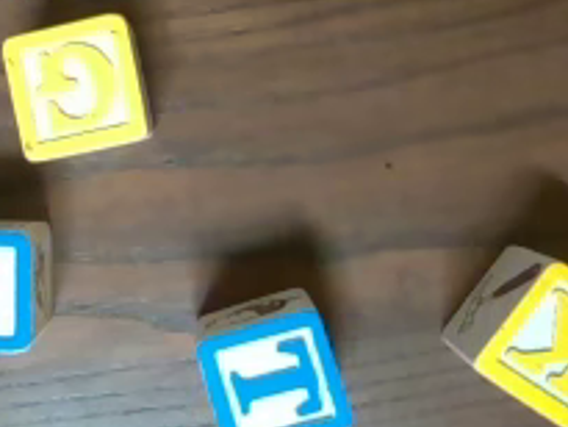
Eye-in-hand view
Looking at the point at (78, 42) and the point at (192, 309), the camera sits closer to the point at (78, 42).
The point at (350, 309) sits 0.248 metres from the camera.
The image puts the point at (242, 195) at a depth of 0.243 metres.
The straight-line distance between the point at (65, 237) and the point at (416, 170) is 0.093 metres.
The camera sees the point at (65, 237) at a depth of 0.239 metres.
